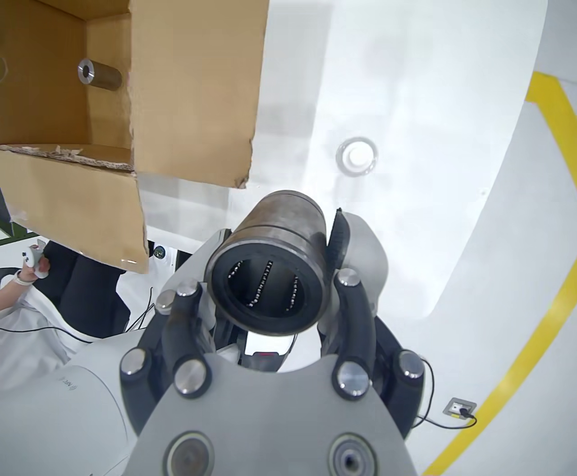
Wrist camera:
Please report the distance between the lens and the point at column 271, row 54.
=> around 284 millimetres
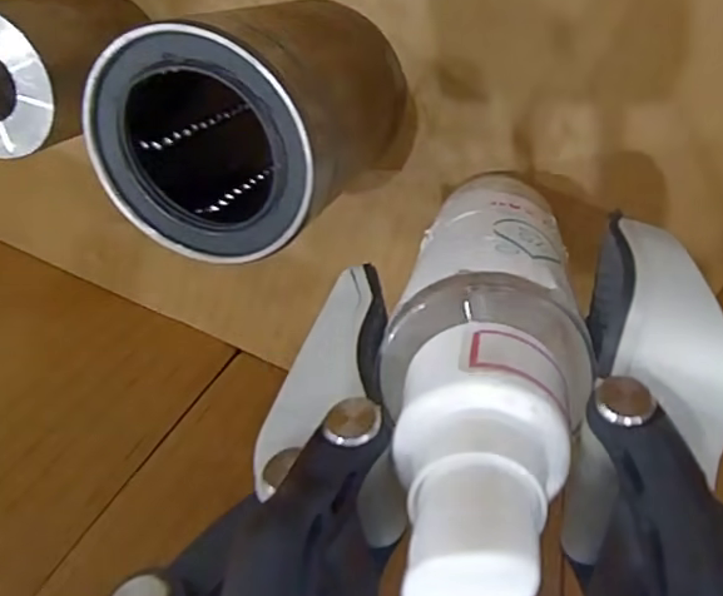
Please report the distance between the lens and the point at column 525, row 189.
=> around 167 millimetres
